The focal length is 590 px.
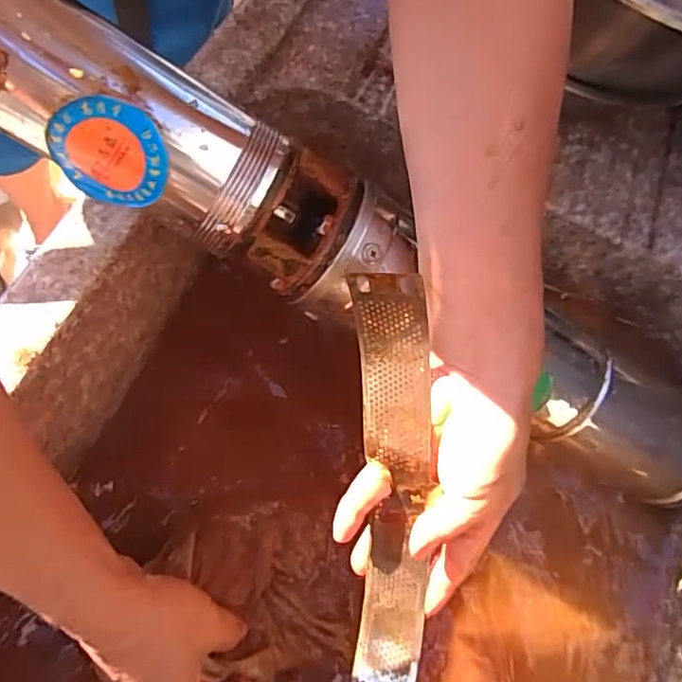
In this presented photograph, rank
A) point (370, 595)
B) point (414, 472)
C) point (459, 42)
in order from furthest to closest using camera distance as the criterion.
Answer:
point (370, 595), point (414, 472), point (459, 42)

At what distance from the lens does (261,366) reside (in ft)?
1.64

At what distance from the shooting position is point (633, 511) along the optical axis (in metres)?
0.49

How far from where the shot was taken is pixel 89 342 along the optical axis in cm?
37.7

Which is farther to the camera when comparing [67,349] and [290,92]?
[290,92]

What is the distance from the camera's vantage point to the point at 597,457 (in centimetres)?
49.9

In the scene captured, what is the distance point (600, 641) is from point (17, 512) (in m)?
0.41

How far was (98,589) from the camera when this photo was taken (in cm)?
29.9

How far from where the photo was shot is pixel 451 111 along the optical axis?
0.945 feet

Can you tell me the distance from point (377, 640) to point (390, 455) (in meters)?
0.13

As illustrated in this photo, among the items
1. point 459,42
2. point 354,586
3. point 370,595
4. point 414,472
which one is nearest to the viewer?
point 459,42

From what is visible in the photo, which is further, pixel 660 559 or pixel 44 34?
pixel 660 559

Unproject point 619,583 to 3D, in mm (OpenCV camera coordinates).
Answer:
(208, 181, 476)

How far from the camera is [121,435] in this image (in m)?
0.46

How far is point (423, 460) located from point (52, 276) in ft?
0.82

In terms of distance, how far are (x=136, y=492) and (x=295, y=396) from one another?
15.5cm

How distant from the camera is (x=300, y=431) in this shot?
0.53 m

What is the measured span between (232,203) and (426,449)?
0.591 feet

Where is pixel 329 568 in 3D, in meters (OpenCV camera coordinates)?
(-0.010, 0.166, 0.446)

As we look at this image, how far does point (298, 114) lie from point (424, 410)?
0.28 metres

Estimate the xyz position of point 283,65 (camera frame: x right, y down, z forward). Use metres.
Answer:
(-0.046, -0.220, 0.450)

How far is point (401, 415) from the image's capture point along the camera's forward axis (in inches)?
13.61

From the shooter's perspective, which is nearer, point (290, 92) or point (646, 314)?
point (290, 92)
